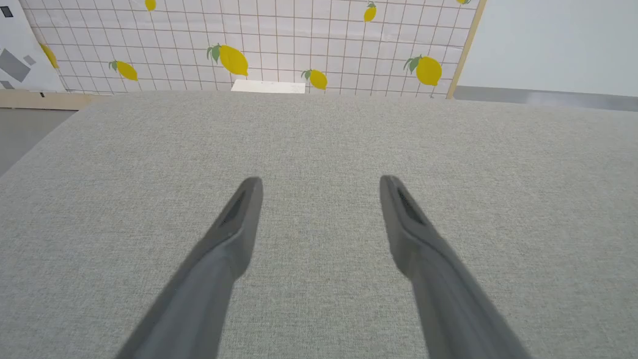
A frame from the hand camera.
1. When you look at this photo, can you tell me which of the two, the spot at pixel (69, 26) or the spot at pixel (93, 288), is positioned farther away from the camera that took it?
spot at pixel (69, 26)
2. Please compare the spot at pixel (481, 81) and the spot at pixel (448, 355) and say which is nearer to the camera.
spot at pixel (448, 355)
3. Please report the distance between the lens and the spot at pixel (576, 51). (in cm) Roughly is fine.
105
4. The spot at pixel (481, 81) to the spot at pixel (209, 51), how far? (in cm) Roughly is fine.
99
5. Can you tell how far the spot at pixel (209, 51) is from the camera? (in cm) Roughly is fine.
85
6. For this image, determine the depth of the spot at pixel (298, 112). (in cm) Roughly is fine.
38
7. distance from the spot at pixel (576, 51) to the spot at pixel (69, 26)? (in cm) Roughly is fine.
168
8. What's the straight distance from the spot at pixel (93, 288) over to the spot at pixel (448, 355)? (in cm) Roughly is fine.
23
